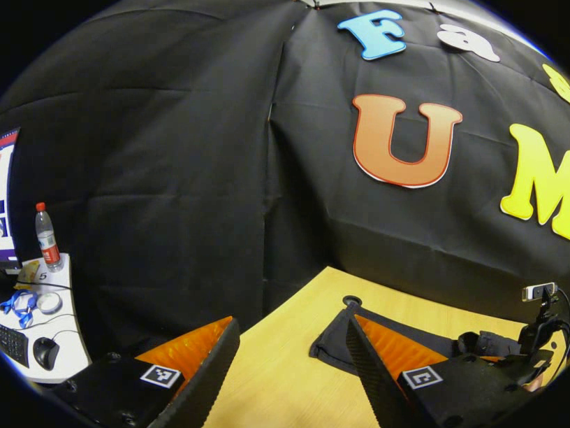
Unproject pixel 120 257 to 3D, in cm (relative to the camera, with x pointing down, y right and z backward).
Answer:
(11.3, -43.0, -45.4)

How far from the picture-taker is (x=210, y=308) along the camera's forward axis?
647 mm

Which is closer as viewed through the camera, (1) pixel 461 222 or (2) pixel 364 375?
(2) pixel 364 375

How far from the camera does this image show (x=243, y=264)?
2.300 ft

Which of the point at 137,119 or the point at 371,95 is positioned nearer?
the point at 137,119

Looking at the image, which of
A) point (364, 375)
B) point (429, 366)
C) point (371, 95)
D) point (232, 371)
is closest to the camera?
point (429, 366)

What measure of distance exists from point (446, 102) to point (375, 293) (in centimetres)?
65.0

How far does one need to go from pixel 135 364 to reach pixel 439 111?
0.712 meters

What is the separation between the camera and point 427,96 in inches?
17.15

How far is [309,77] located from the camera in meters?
0.580

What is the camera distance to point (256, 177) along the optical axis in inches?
26.24

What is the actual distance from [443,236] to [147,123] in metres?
0.806

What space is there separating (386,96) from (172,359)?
28.24 inches

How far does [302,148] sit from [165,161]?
1.236ft

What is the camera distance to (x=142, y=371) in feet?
0.180

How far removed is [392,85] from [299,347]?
2.529 feet

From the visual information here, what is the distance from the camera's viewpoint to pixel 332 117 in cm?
59.1

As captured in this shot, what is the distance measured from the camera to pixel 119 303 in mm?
463

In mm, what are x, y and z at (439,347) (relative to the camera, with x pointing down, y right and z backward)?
(326, 339, -317)

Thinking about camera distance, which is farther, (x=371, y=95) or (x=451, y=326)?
(x=371, y=95)

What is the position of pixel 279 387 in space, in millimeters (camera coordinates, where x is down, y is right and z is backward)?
(303, -15, -246)

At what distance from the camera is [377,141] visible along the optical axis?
1.795 feet

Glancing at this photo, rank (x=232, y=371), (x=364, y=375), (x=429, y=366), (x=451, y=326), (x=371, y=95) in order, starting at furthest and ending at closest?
(x=371, y=95), (x=451, y=326), (x=232, y=371), (x=364, y=375), (x=429, y=366)
